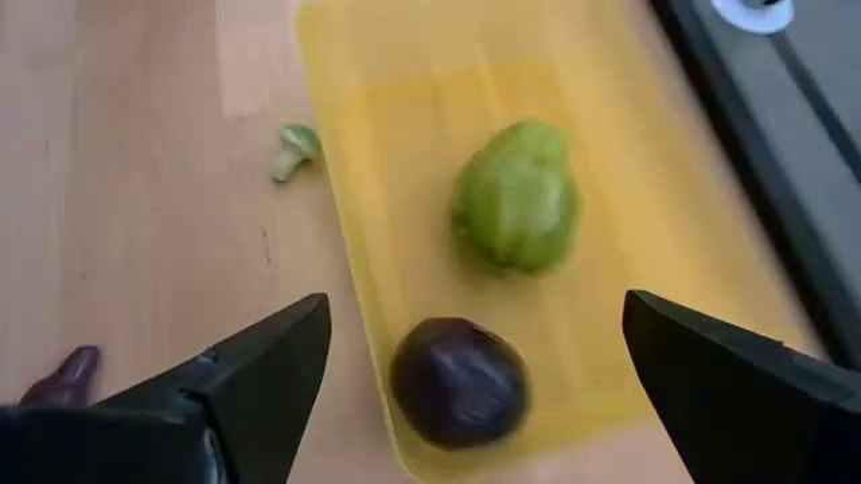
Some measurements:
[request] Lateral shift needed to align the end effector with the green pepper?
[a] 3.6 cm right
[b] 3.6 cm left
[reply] [a]
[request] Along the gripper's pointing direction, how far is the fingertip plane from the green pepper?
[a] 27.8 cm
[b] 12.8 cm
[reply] [b]
